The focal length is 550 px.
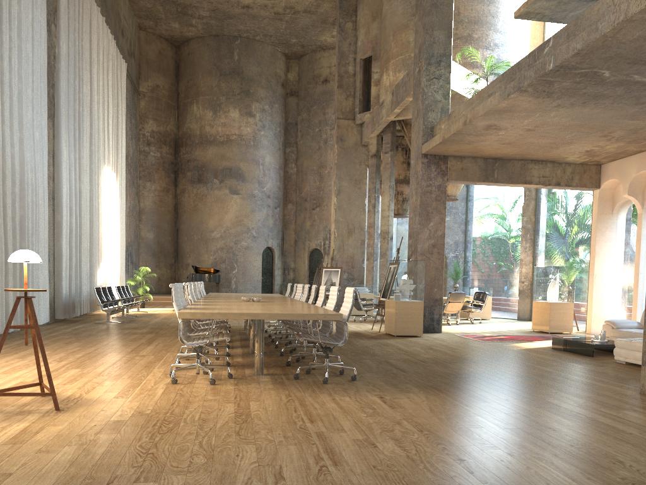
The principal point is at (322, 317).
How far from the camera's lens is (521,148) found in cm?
1124

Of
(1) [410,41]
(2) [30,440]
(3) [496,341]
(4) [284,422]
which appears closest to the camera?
(2) [30,440]

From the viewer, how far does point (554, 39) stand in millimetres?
7435

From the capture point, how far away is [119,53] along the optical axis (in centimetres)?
1876

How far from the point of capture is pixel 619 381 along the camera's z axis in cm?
641

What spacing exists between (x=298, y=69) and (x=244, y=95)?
3759 millimetres

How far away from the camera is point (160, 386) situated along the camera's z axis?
5.54 m

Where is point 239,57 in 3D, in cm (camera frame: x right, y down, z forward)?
(-363, -1128, 2405)

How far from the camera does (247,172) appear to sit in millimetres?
24522

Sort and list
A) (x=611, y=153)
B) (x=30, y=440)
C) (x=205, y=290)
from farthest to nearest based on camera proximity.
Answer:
(x=205, y=290) → (x=611, y=153) → (x=30, y=440)

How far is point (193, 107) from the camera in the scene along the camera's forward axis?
24.4 m

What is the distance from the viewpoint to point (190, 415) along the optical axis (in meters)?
4.39

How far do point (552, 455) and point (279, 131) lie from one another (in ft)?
79.8

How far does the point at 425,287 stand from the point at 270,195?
14.9 m

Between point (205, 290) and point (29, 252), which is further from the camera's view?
point (205, 290)

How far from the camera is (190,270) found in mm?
25003

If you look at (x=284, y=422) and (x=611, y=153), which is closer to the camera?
(x=284, y=422)

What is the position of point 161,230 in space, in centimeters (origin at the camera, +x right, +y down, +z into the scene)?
(-725, -391, 2483)

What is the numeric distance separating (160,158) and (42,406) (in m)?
22.0

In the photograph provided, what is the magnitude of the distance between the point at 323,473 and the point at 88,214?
13852mm

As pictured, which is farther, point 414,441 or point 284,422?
point 284,422

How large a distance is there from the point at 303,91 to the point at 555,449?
2524cm

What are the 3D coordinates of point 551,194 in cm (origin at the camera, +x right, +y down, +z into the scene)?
(1603, -862, 3896)
